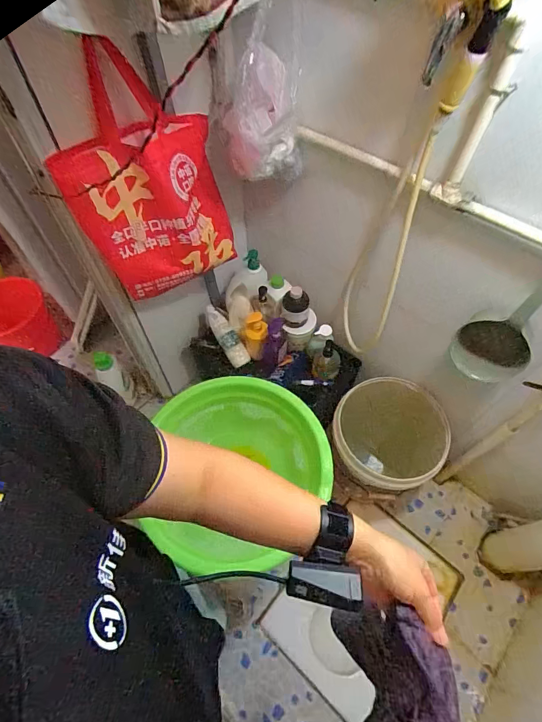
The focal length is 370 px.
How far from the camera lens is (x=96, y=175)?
0.687 meters

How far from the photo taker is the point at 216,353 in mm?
1293

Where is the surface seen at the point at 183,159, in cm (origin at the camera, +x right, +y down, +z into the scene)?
(-19.1, -43.6, 79.4)

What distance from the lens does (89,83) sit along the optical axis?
0.670 metres

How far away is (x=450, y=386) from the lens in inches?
43.20

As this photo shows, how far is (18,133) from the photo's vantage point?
2.137 feet

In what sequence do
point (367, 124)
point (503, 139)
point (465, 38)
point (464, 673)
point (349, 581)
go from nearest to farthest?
point (349, 581)
point (465, 38)
point (503, 139)
point (367, 124)
point (464, 673)

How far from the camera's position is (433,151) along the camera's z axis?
0.647 m

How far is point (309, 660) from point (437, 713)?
932mm

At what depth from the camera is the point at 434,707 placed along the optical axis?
1.053 feet

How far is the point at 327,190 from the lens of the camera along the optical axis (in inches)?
36.26

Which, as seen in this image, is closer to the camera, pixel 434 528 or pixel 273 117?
pixel 273 117

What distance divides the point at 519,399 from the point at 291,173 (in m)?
0.788

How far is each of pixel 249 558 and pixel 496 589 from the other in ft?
3.134

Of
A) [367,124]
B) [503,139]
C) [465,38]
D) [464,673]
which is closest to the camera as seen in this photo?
[465,38]

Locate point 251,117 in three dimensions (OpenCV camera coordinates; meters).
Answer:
(-0.038, -0.465, 0.703)

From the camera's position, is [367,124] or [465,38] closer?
[465,38]

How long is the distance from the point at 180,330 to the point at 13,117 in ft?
2.376

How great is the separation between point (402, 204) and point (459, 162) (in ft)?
0.487

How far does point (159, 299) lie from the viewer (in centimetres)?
124.6

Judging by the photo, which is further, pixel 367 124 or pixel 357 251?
pixel 357 251

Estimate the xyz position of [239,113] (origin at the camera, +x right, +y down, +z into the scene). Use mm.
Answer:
(-63, -488, 723)

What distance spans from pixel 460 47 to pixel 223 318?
2.911 feet
